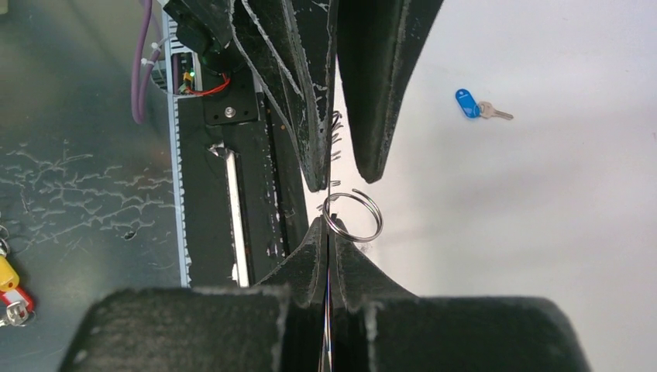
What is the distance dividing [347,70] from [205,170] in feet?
1.12

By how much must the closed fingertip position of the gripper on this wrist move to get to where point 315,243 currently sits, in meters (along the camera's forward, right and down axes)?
(-0.042, -0.003, 0.002)

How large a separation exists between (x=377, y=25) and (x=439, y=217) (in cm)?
36.7

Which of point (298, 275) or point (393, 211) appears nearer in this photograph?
point (298, 275)

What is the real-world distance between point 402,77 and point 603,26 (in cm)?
61.8

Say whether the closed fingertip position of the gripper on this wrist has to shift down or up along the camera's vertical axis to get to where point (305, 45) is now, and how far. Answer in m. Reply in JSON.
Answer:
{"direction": "up", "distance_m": 0.059}

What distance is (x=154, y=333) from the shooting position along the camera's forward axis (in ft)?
0.10

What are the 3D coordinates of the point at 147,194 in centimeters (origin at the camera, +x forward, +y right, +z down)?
(42.3, -23.4, 1.1)

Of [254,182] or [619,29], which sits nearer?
[254,182]

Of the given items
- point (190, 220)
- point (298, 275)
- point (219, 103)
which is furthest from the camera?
point (219, 103)

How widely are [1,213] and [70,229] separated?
0.08 m

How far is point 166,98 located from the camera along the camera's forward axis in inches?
17.89

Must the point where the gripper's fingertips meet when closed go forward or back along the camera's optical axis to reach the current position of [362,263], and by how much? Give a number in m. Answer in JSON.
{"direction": "back", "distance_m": 0.056}

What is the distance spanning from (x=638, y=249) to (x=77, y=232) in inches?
28.89

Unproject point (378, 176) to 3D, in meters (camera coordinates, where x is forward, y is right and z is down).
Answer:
(0.141, 0.020, -0.004)

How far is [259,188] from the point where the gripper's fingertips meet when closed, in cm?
30.2

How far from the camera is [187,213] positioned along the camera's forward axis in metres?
0.42

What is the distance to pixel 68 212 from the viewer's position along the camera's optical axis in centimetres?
41.2

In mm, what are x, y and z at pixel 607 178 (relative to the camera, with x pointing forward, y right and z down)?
(471, 394, -11)

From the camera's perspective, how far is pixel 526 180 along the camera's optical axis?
1.519 feet

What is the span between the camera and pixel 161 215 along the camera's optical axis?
419mm

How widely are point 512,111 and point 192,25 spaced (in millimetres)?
436

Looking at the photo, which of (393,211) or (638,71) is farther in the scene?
(638,71)

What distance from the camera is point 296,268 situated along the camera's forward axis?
0.09 metres

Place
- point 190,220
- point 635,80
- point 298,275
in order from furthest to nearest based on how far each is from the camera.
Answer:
point 635,80
point 190,220
point 298,275

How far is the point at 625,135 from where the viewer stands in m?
0.49

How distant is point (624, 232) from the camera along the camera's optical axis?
1.493 ft
